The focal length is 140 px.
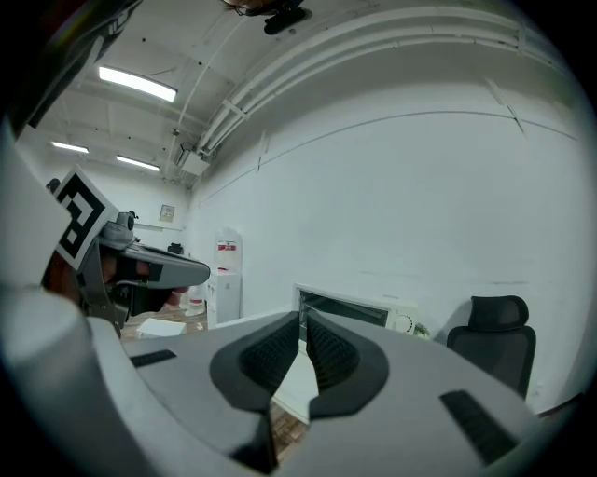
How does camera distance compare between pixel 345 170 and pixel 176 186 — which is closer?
pixel 345 170

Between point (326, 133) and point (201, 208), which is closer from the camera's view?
point (326, 133)

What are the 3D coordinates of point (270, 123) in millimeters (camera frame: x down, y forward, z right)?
(-1729, 1664, -447)

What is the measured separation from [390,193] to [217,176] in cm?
304.2

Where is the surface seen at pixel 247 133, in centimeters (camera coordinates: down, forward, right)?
(-193.1, 204.9, -94.4)

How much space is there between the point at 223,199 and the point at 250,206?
91.0 centimetres

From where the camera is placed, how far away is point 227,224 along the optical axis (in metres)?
1.873

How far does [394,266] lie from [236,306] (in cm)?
154.4

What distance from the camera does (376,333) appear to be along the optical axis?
2.64 inches

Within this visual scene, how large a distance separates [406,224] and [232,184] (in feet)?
7.291

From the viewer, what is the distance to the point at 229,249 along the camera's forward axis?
1.445 meters

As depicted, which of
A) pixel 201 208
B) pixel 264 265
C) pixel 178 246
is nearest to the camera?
pixel 264 265

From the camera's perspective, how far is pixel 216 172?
8.470 feet

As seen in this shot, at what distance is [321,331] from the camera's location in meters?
0.084

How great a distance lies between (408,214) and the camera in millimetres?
656

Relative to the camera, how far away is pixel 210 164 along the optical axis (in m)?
2.926

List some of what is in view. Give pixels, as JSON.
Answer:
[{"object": "oven", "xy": [350, 312]}]

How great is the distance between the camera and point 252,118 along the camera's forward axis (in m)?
2.086
